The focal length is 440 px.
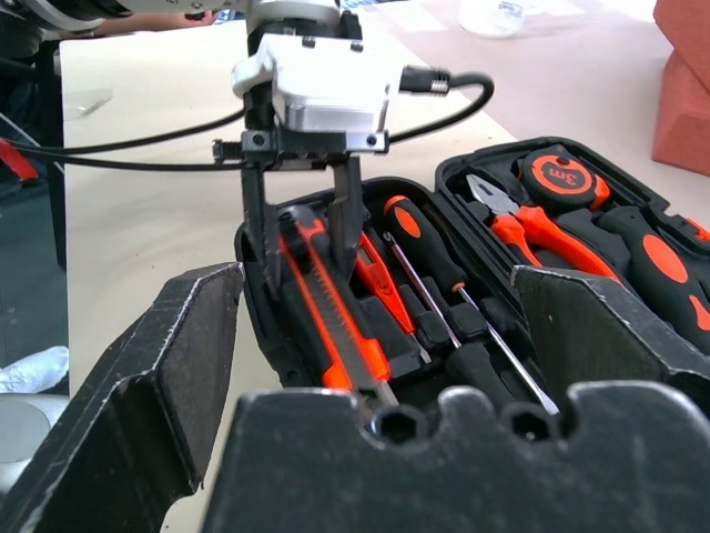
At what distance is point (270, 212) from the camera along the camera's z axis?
0.747 ft

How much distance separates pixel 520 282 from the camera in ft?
0.322

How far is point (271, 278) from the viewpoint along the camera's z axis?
0.236 m

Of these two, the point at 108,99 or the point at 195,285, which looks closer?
the point at 195,285

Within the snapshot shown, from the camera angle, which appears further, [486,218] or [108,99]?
[108,99]

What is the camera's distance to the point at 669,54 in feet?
1.824

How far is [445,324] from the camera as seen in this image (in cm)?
24.5

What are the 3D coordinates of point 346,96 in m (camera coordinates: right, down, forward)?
(-0.002, -0.069, 0.178)

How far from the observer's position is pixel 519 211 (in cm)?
30.0

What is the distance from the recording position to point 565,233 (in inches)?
11.09

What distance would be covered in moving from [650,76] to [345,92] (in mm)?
517

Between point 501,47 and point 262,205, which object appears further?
point 501,47

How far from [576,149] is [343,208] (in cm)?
22.2

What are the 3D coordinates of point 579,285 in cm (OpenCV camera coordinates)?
(3.9, 0.3, 7.5)

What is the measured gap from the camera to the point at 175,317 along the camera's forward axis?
6.7 cm

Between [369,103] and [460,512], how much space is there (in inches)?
6.79

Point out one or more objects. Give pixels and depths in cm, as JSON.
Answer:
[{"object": "orange-and-black screwdriver", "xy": [428, 253], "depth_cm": 27.6}]

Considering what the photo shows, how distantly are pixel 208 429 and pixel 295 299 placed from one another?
0.159 m
